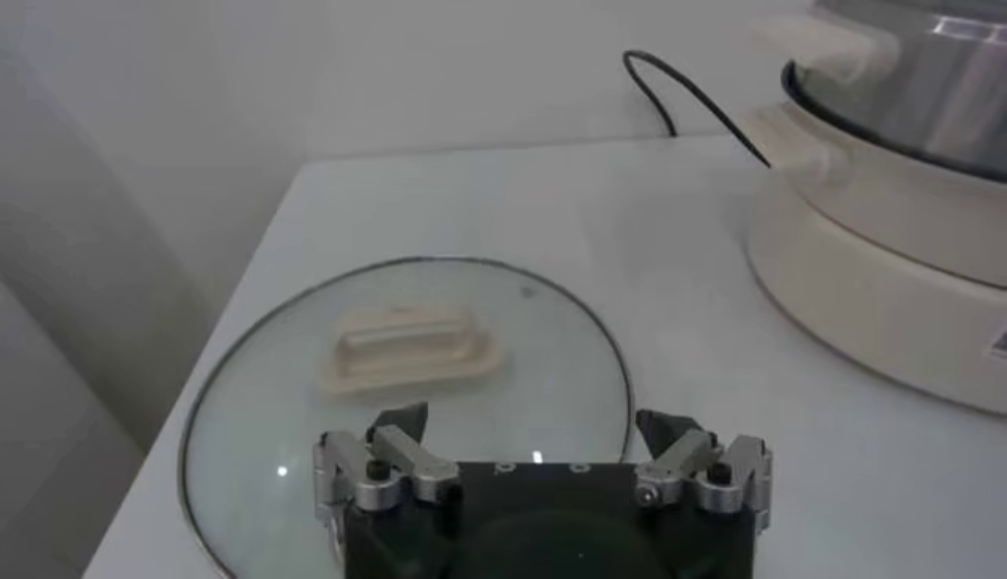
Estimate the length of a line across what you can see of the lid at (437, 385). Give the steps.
Physical span ≈ 28.7 cm
Edges: (179, 492), (597, 319)
Apparent span = √((597 - 179)² + (492 - 319)²) = 452 px
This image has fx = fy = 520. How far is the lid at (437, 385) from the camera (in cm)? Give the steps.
Depth = focal length × physical span / apparent span = 520 × 28.7 / 452 = 33.0 cm
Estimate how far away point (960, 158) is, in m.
0.26
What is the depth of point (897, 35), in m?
0.26
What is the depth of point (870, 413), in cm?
32.4
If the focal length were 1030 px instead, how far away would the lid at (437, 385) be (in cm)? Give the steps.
Depth = focal length × physical span / apparent span = 1030 × 28.7 / 452 = 65.4 cm
